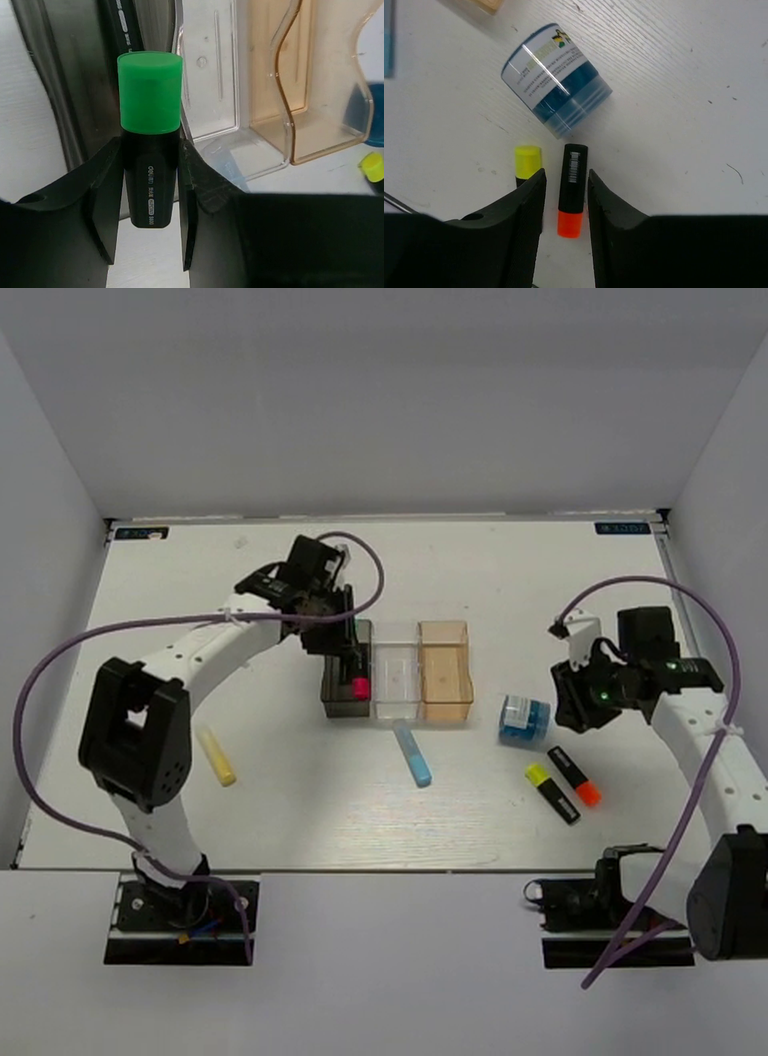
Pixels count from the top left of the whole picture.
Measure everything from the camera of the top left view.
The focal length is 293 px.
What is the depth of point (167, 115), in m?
0.122
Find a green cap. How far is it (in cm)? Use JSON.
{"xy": [148, 90], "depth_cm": 11.5}
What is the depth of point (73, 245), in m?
0.057
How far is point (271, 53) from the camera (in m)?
0.265
